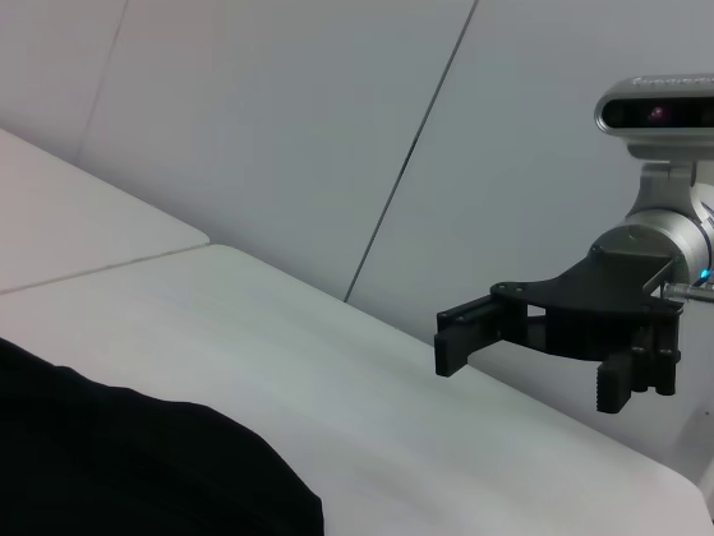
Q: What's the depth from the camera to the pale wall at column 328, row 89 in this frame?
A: Approximately 0.890 metres.
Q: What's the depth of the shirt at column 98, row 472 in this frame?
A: Approximately 0.407 metres.
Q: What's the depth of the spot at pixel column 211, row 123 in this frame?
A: Approximately 0.929 metres.
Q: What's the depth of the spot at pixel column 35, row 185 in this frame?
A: Approximately 0.824 metres.
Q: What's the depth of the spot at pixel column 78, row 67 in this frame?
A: Approximately 0.953 metres.
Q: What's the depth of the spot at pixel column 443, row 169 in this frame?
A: Approximately 0.875 metres.
